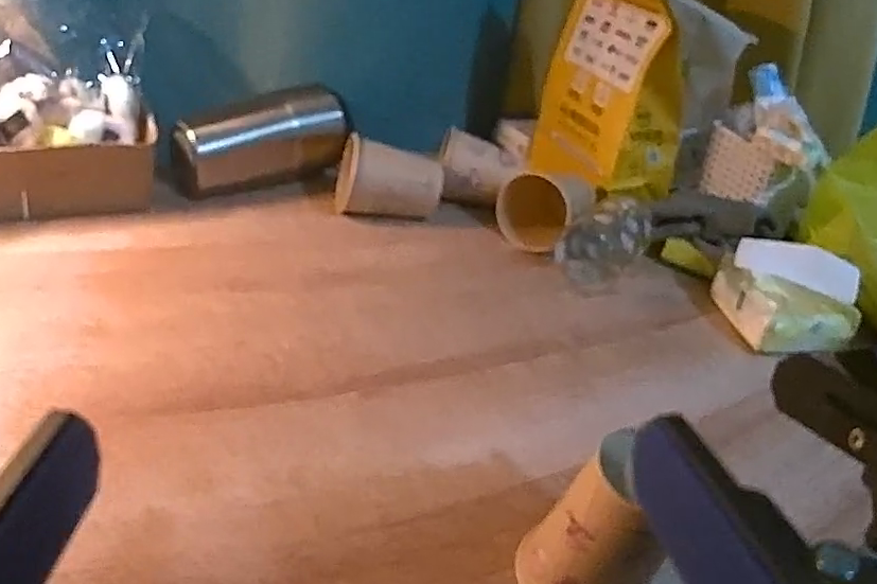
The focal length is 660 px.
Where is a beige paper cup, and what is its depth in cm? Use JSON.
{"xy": [390, 182], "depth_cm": 55.5}
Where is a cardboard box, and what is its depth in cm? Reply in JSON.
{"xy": [89, 178], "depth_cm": 49.2}
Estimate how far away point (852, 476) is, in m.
0.346
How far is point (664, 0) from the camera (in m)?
0.511
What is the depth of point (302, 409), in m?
0.364
